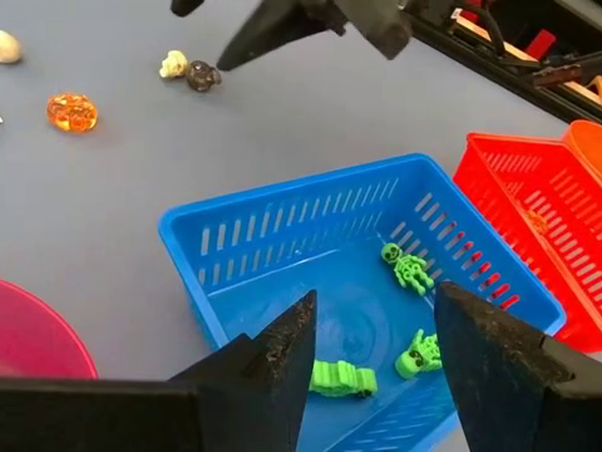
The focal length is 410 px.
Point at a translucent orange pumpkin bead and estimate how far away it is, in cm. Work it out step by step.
Position in the image: (70, 107)
Endpoints: (72, 93), (72, 131)
Size in the image = 131 - 93 = 38 px
Physical size ~ 2.2 cm
Depth = focal length * physical size / size in the image = 410 * 2.2 / 38 = 23.7 cm
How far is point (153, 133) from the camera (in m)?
0.240
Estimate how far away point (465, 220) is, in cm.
21.5
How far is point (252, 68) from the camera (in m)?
0.317
